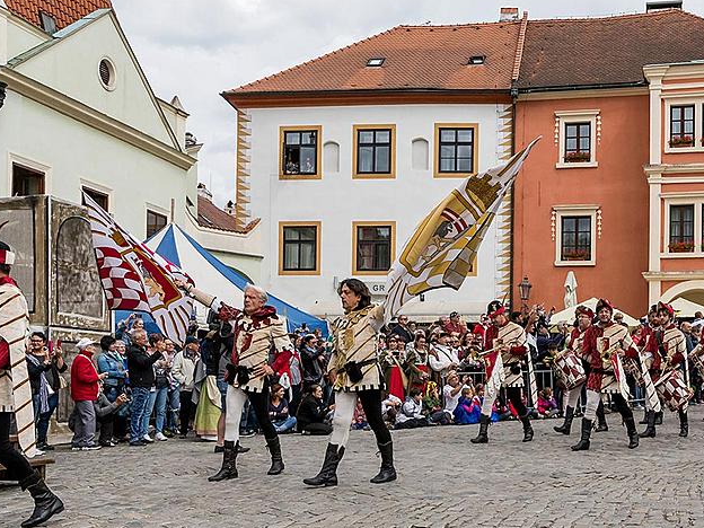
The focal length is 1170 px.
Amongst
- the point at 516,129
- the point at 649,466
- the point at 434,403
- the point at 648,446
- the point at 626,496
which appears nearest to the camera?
the point at 626,496

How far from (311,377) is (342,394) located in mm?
8220

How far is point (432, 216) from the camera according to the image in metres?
10.6

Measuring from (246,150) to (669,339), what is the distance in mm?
26757

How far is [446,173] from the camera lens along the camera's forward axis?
40857mm

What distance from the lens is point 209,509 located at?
939 cm

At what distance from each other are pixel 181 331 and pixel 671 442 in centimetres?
689

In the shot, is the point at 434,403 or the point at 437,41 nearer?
the point at 434,403

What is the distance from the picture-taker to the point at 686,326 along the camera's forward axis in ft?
65.1

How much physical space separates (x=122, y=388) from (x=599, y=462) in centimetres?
684

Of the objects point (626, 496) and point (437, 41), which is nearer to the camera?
point (626, 496)

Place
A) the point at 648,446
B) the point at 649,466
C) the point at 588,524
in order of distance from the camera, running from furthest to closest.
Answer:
the point at 648,446 > the point at 649,466 > the point at 588,524

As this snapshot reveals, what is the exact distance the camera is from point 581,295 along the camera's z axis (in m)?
40.4

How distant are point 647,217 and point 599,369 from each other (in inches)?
1050

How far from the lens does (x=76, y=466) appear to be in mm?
12890

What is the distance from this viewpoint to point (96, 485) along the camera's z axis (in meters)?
11.0

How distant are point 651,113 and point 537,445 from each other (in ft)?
86.8

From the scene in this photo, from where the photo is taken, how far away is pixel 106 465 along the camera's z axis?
1294 cm

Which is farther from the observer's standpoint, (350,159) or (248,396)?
(350,159)

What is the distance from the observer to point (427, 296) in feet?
131

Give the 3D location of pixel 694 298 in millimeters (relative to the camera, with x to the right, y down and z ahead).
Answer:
(11596, 1165, 39437)

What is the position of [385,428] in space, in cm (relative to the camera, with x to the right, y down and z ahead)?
(31, 153, 1091)

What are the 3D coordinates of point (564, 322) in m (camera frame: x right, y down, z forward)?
(4.91, 1.34, 26.95)
